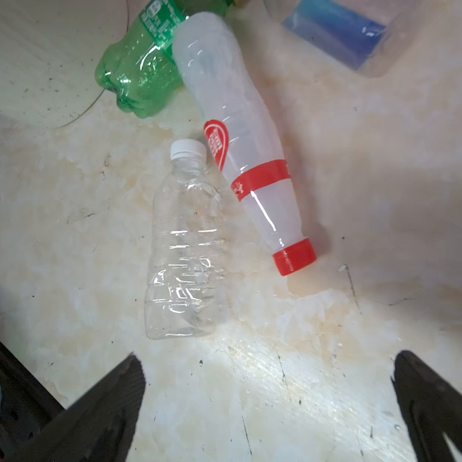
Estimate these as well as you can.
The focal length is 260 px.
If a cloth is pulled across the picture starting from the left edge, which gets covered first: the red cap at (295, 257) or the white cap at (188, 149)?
the white cap
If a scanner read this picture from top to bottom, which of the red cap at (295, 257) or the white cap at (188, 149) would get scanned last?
the red cap
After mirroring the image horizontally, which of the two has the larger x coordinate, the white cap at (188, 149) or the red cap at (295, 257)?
the white cap
